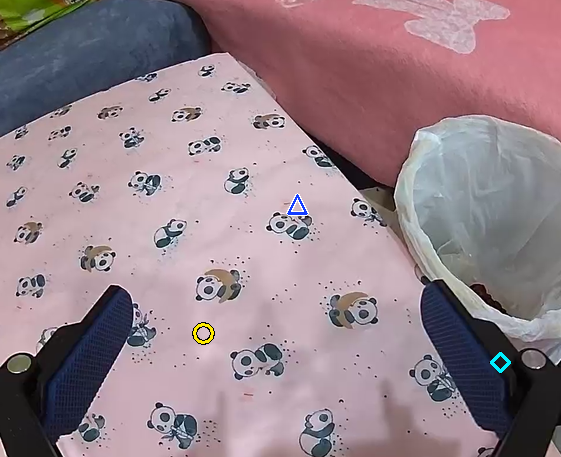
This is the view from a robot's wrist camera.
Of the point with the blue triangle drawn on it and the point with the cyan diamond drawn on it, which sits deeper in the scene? The point with the blue triangle drawn on it
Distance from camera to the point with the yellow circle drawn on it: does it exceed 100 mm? Yes
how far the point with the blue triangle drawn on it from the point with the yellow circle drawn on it 135 mm
